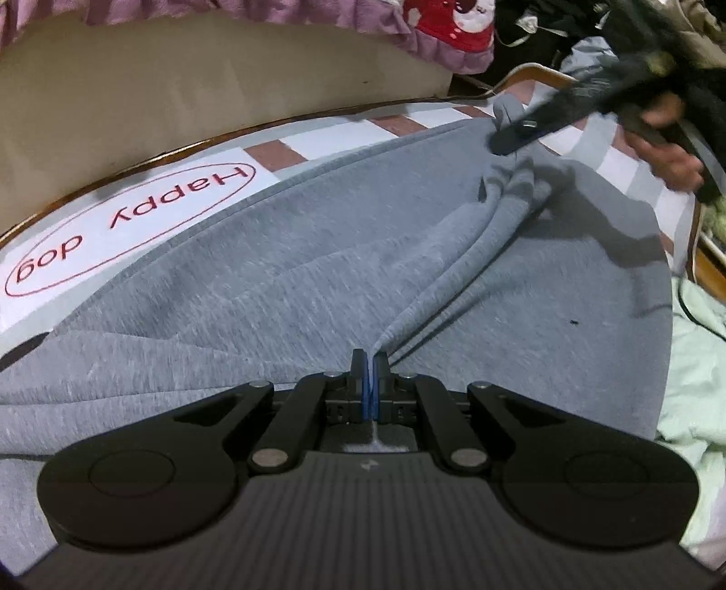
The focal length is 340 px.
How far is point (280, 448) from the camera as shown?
6.5 centimetres

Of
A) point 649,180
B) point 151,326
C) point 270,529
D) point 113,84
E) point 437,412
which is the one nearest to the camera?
point 270,529

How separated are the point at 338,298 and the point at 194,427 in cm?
11.5

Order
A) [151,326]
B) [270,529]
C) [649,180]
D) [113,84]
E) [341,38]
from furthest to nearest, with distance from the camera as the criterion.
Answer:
1. [649,180]
2. [341,38]
3. [113,84]
4. [151,326]
5. [270,529]

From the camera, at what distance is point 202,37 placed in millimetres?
236

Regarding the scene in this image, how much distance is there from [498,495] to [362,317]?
0.411 feet

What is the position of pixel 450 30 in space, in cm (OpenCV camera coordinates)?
(12.2, -38.2, 38.3)

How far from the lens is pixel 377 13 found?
0.296 metres

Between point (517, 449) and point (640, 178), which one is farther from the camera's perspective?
point (640, 178)

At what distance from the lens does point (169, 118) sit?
27.8 centimetres

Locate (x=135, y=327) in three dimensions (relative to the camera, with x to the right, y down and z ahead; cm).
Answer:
(-12.4, 2.1, 14.9)

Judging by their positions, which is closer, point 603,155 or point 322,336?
point 322,336

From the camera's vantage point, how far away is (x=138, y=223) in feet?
0.761

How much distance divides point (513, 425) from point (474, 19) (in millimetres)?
559

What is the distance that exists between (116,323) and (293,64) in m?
0.333

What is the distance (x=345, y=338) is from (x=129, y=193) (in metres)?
0.260

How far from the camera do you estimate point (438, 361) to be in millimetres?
165

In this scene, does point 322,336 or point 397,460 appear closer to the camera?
point 397,460

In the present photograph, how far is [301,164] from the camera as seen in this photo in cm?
31.7

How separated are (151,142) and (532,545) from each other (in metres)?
0.405

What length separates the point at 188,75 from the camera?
0.258 m

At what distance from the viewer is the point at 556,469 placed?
0.052 m

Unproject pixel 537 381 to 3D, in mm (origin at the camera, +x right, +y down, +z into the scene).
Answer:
(93, 51, 165)
